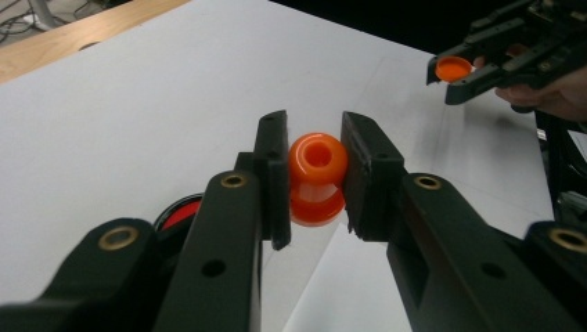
> distance camera point (24, 163)
A rough figure will do. Tell me briefly.
220 mm, roughly.
> Depth reading at the white table at (140, 116)? A rough figure will do. Answer in a sentence.
The white table at (140, 116) sits about 271 mm away.
> Could you estimate how far the shallow orange cap at (456, 67) is from the camera? A rough figure will do. Tell me briefly.
Maybe 249 mm.
> What's the distance to point (490, 166) from the camera position? A rough figure will do. Tell me briefly.
About 293 mm.
> For this image, determine the depth of the small orange bottle at (316, 174). A rough figure will do. Tell me briefly.
Close to 93 mm.
> Find which of point (277, 278) and point (525, 43) lies farther from the camera. Tell me briefly.
Looks like point (525, 43).
> Is point (277, 317) at a shallower depth than point (359, 159)?
no
> I'd like the distance from the camera to point (290, 82). A rough figure will do. Answer in a sentence.
It's 342 mm away.
